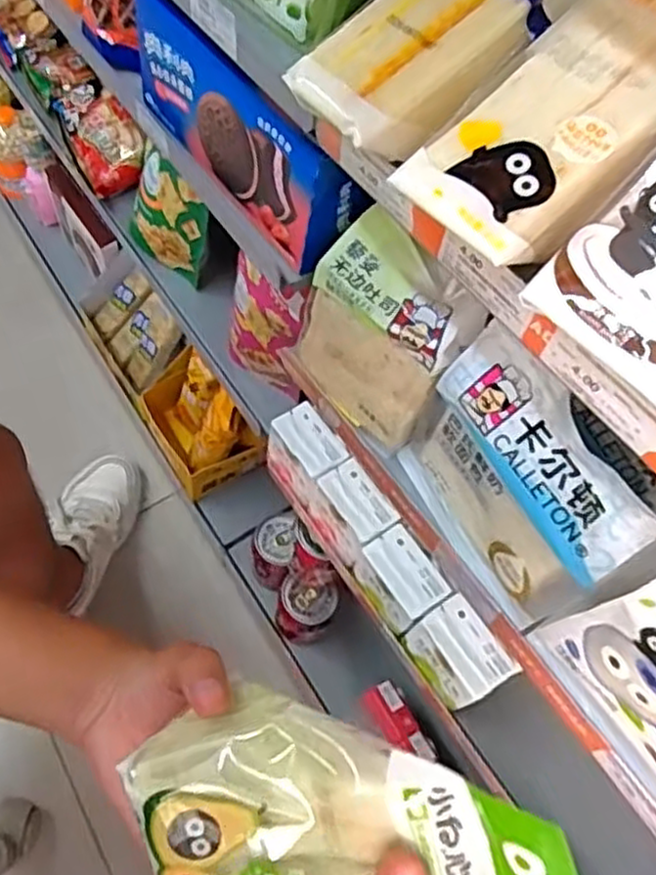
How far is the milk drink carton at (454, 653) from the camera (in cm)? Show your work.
Endpoints: (426, 614), (490, 695)
Real size ~ 8.0 cm
Size in the image = sqrt((490 - 426)**2 + (695 - 614)**2) = 103 px
Focal length ~ 710 px
Depth = focal length * real size / size in the image = 710 * 8.0 / 103 = 55.1 cm
